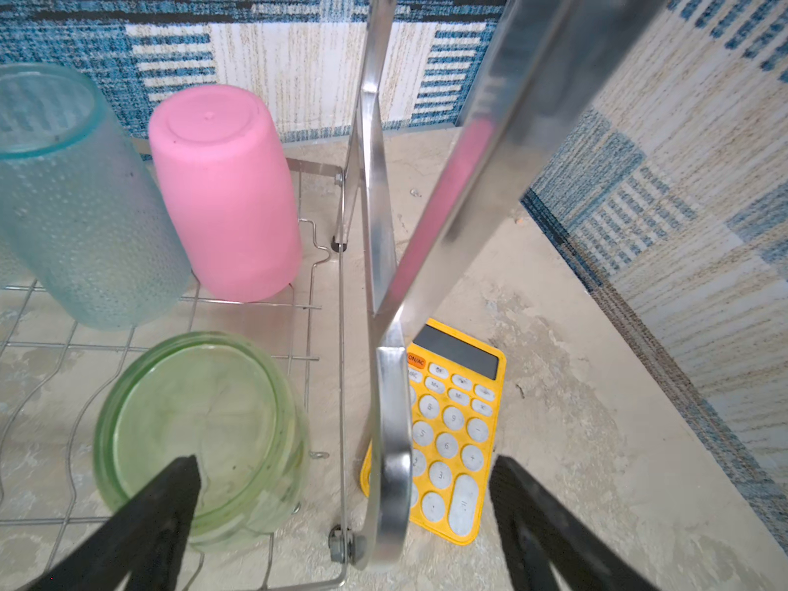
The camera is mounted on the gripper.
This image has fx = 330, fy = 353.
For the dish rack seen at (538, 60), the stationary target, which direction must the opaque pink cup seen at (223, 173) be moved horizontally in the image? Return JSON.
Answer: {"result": "right"}
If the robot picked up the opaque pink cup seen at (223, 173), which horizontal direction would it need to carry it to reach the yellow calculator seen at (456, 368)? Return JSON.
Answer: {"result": "right"}
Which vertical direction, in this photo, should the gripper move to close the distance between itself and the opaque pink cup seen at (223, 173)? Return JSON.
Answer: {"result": "up"}
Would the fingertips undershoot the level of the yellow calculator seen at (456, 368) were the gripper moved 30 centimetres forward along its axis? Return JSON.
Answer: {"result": false}
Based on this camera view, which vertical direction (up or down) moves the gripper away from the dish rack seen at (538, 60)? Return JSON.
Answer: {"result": "down"}
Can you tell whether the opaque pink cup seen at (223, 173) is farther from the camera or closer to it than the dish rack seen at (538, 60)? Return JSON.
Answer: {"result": "farther"}
